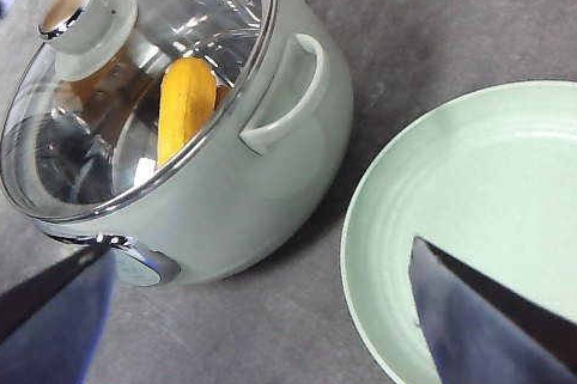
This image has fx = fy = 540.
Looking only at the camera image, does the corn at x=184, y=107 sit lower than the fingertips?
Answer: No.
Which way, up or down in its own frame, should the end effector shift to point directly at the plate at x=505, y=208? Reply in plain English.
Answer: In gripper coordinates, the vertical direction toward the plate at x=505, y=208 is down.
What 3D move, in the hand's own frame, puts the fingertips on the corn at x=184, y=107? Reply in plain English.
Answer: The fingertips will meet the corn at x=184, y=107 after a gripper-frame move of 2.3 inches left, 1.8 inches down and 10.5 inches forward.
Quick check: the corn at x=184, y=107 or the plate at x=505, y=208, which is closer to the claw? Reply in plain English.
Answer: Of the corn at x=184, y=107 and the plate at x=505, y=208, the one the claw is nearest to is the plate.
